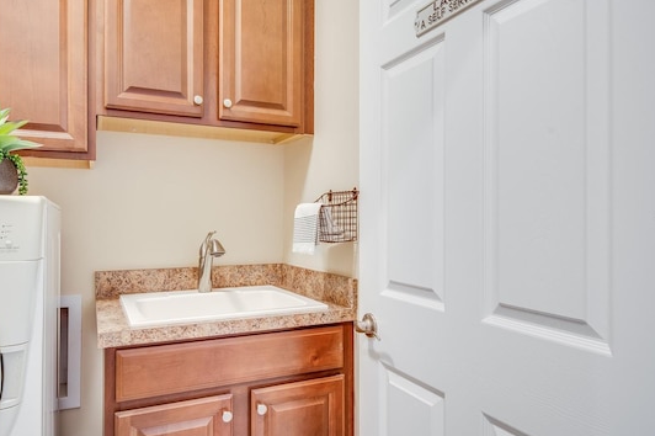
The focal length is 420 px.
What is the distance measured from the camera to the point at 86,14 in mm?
1375

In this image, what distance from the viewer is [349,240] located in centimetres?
146

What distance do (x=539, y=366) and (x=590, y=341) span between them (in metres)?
0.10

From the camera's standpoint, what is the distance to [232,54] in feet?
5.26

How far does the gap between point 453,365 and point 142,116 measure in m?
1.28

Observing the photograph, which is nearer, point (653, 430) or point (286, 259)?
point (653, 430)

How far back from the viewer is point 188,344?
123 centimetres

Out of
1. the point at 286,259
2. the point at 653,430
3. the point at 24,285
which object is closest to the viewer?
the point at 653,430

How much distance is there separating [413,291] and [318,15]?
4.13ft

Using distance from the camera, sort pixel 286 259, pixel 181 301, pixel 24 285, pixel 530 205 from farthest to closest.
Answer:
1. pixel 286 259
2. pixel 181 301
3. pixel 24 285
4. pixel 530 205

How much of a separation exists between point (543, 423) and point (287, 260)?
1.39 m

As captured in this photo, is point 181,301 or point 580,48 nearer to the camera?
point 580,48

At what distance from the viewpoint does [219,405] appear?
1.27 metres

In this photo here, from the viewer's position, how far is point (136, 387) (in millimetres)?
1171

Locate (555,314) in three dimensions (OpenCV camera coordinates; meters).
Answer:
(0.38, 0.16, 0.74)

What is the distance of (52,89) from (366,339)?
4.18ft

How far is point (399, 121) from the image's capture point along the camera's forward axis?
3.55ft

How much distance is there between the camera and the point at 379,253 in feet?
3.80

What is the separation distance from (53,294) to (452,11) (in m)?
1.29

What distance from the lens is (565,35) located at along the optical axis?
0.73 meters

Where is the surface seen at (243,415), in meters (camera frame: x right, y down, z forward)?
(-0.26, 0.62, 1.31)

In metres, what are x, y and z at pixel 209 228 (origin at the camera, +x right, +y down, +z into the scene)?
(-0.54, 0.05, 1.90)

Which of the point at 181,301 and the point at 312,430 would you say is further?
the point at 181,301
